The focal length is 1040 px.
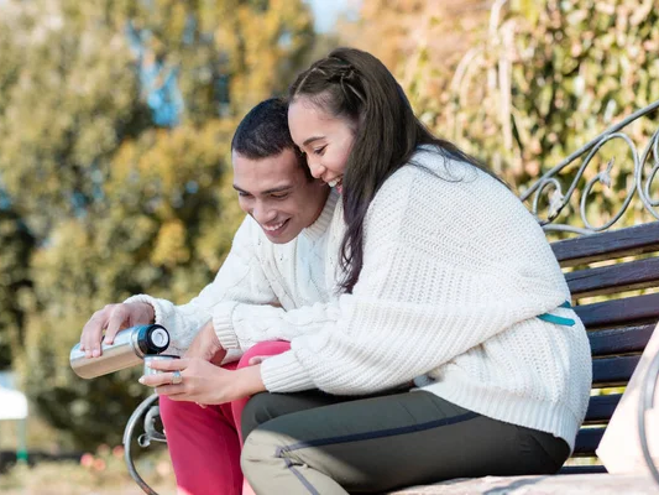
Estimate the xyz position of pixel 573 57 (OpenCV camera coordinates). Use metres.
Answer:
(0.94, -0.73, 4.00)

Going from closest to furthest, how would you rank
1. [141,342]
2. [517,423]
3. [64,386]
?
[517,423], [141,342], [64,386]

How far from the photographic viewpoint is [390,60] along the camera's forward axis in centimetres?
901

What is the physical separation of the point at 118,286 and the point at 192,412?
31.2 ft

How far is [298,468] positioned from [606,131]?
5.69 ft

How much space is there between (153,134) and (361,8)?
3828 mm

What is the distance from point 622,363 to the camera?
2.41 m

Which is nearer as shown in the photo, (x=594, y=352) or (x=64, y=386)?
(x=594, y=352)

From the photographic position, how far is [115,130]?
40.3 ft

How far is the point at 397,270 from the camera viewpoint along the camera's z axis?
73.0 inches

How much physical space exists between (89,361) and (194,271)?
9.32 metres

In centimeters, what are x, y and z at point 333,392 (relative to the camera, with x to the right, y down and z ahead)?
(1, 26, 188)

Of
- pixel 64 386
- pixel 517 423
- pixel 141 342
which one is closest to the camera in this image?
pixel 517 423

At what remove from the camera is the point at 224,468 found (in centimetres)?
230

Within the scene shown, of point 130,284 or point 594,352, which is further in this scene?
point 130,284

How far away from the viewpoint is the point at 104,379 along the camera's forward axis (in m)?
11.3

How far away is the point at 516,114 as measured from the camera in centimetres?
412

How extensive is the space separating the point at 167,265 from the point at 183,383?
9.85 meters

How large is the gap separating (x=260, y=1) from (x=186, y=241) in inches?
130

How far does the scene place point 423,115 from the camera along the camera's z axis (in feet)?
15.1

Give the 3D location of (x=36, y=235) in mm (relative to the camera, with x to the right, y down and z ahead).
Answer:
(-3572, -143, 12710)

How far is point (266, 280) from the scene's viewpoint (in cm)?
258
